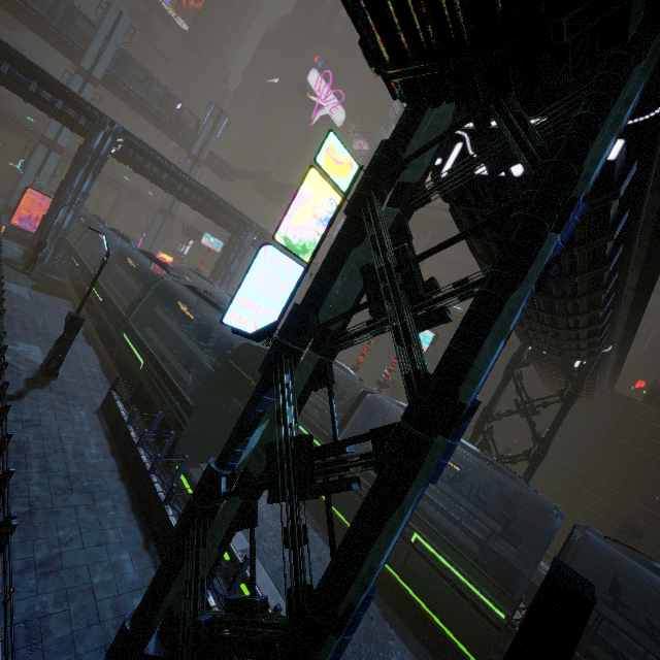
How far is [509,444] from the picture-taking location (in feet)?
73.1

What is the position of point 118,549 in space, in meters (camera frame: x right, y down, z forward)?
(-4.73, 4.89, 7.36)

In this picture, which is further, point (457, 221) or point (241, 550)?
point (241, 550)

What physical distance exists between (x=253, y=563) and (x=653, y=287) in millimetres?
12682

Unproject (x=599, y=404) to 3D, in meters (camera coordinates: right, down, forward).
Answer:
(19.28, 5.35, 23.59)

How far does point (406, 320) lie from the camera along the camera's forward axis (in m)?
4.19

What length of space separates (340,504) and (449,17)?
49.6 feet

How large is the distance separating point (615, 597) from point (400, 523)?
9649 millimetres

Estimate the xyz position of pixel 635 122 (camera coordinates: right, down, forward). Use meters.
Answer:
(4.47, -3.04, 4.83)

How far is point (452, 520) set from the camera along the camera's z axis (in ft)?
44.5

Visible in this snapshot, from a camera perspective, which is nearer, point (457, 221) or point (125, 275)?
point (457, 221)

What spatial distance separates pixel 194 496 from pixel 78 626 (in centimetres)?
321

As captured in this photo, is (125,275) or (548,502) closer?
(125,275)

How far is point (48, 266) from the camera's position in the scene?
24203 mm

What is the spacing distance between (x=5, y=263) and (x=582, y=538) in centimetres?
4271

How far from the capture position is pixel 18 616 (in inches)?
214

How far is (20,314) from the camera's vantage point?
1594 cm

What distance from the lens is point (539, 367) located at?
1891 cm

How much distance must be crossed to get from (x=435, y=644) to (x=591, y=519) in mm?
17915

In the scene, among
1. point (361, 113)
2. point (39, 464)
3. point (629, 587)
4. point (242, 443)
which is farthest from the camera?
point (361, 113)

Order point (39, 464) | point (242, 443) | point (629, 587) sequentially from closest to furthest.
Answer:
point (242, 443), point (39, 464), point (629, 587)

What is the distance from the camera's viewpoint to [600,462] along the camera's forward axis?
22.8m

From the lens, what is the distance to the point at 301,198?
15.5 feet
